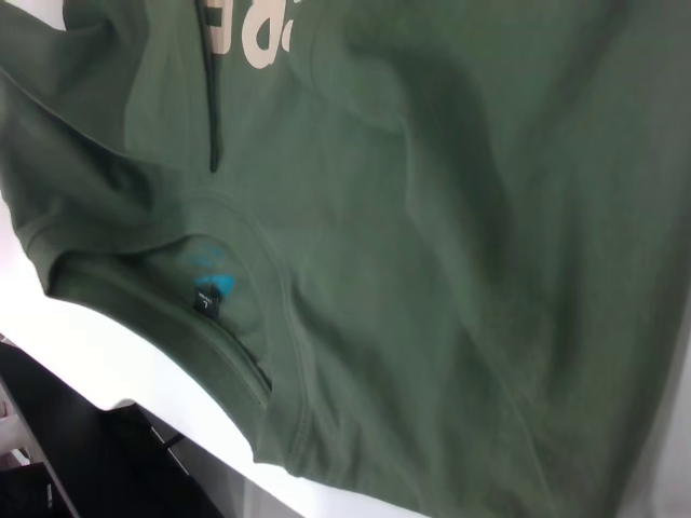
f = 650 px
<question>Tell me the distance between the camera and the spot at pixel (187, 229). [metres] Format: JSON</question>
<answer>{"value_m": 0.372}</answer>
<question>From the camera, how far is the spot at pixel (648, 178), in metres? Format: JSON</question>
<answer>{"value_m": 0.182}</answer>
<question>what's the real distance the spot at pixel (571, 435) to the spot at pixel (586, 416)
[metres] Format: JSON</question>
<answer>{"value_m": 0.009}</answer>
